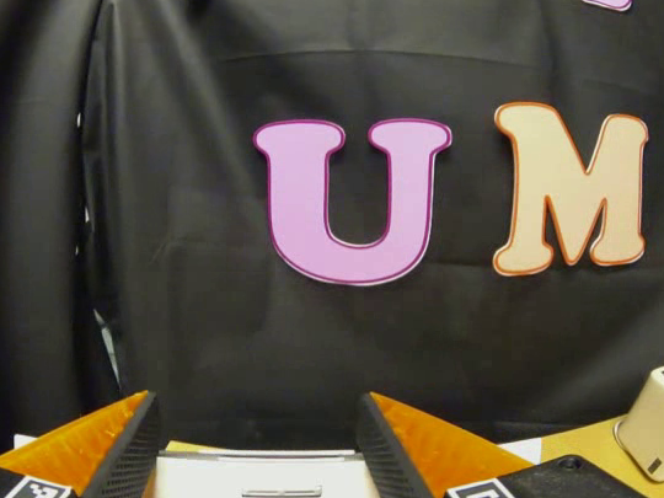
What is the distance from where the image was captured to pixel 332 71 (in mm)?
565

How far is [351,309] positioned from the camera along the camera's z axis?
23.26 inches

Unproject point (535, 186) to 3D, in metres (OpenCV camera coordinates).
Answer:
(0.315, -0.101, 0.539)

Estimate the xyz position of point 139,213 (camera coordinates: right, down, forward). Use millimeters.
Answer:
(-316, -65, 590)

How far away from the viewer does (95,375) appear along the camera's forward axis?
23.95 inches

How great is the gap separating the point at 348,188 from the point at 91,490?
1.820 feet

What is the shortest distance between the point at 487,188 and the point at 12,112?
721mm

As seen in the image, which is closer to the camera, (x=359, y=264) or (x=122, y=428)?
(x=122, y=428)

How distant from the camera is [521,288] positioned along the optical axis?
58.2 centimetres

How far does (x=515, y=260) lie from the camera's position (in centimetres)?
56.7

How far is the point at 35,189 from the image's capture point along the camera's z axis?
0.457m

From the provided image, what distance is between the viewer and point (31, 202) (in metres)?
0.453

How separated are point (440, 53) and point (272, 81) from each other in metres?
0.281

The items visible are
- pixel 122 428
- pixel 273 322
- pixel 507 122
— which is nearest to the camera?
pixel 122 428

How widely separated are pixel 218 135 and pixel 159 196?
151 millimetres

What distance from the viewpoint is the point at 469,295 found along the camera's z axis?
585mm

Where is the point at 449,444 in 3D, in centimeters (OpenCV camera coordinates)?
(4.1, 7.1, 10.9)

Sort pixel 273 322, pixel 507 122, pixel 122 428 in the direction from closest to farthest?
pixel 122 428
pixel 507 122
pixel 273 322

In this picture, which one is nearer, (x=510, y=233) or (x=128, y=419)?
(x=128, y=419)

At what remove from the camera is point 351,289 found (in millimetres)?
586

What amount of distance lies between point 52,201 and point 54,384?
34.9 cm

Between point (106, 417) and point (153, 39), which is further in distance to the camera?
point (153, 39)

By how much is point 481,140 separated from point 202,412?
701 mm
